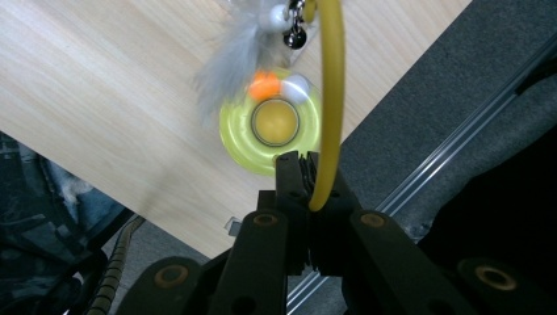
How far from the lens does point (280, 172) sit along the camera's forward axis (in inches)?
3.97

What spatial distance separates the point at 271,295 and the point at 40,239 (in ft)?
1.274

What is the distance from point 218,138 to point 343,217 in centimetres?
27.1

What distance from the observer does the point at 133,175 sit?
33.2 centimetres

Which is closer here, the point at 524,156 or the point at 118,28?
the point at 118,28

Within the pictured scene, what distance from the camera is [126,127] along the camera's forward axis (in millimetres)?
315

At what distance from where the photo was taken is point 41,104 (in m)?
0.295

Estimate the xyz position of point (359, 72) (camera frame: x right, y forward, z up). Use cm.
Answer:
(9.6, 33.4, 10.0)

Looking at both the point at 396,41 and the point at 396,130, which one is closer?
the point at 396,41

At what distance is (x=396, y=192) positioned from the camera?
1.118m

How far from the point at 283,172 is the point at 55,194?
343 millimetres

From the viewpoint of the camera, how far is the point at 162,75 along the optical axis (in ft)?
0.998

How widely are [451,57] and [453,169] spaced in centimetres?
43.6

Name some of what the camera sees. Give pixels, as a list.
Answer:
- grey feather [230,62]
- yellow cord [329,99]

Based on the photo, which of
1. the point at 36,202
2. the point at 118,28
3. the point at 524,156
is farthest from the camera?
the point at 524,156

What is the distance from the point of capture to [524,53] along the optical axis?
1.037 meters

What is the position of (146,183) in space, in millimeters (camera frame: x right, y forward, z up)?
(-155, 337, -30)

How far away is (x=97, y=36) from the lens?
284mm
